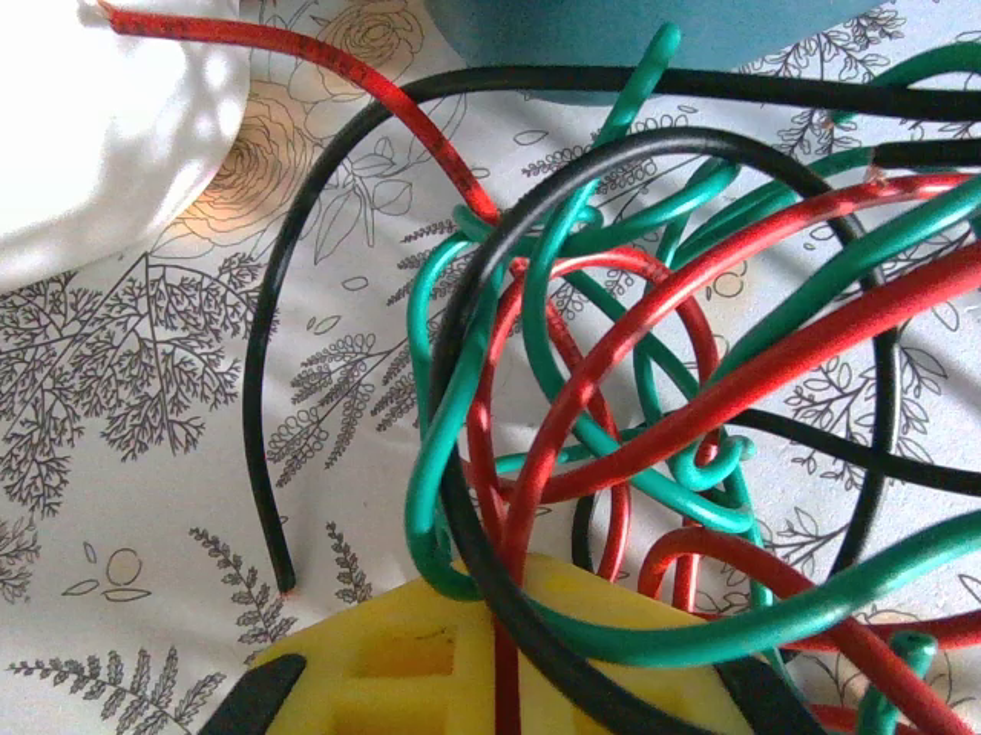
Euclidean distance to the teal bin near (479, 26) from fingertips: 97 mm
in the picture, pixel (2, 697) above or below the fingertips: below
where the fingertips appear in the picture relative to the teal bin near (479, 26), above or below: below
